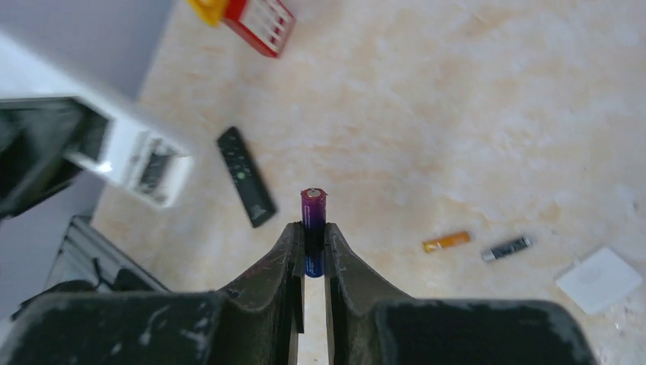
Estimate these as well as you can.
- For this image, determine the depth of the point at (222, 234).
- About 46.1 cm
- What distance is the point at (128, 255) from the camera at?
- About 55.0 cm
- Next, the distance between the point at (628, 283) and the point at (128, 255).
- About 64.0 cm
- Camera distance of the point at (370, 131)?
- About 38.4 cm
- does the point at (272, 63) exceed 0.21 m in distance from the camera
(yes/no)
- Yes
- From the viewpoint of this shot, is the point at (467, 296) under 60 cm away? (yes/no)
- Yes
